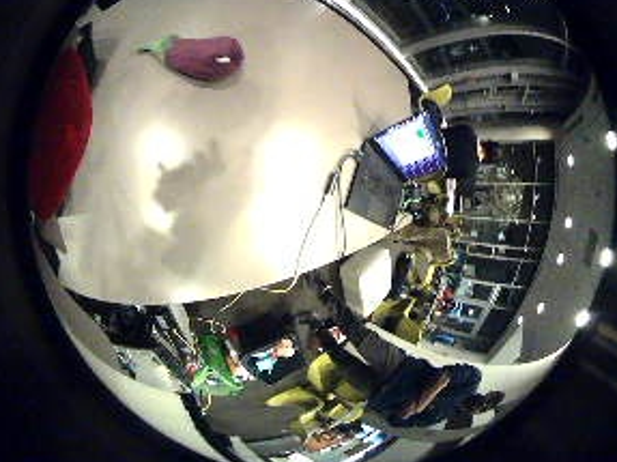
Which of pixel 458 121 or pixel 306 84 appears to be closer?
pixel 306 84

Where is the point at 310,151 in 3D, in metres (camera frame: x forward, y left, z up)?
(0.369, -0.004, 0.196)

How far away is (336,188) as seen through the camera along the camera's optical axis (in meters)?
0.449

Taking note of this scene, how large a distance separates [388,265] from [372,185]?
1.245 metres

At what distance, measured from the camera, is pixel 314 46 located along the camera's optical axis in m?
0.267

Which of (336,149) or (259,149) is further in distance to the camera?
(336,149)

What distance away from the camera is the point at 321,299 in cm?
121.4

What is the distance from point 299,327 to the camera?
1366mm

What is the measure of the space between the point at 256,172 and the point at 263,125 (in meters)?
0.103

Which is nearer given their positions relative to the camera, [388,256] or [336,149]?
[336,149]

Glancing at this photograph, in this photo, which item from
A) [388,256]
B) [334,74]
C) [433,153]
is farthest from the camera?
[388,256]

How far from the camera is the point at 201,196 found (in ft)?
0.863

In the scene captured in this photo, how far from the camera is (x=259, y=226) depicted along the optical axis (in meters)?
0.347

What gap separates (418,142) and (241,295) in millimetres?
1284

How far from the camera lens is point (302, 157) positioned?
0.361m

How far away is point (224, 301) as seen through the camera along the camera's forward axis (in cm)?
100.8

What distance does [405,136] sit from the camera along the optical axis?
41.2 centimetres

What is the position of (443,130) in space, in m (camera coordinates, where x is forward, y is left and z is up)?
(0.810, -1.045, 0.698)

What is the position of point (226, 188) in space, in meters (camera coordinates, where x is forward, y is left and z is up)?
(0.286, 0.158, 0.075)

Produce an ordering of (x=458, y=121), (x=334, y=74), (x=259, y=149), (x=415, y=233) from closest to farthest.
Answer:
(x=259, y=149) < (x=334, y=74) < (x=415, y=233) < (x=458, y=121)

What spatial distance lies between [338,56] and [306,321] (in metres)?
1.728

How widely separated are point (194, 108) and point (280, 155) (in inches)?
8.01

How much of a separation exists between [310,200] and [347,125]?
0.877 feet
